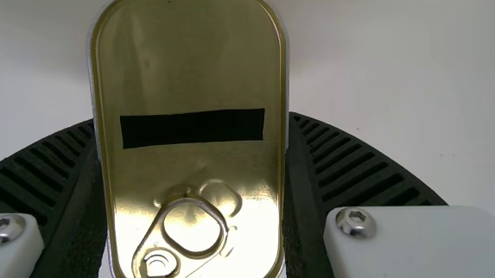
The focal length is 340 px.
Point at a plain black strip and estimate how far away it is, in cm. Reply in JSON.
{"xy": [239, 123], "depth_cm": 9.9}
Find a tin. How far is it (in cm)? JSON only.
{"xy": [187, 60], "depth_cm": 9.5}
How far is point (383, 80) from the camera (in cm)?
18.2
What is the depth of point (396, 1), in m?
0.175
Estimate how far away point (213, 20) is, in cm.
9.4
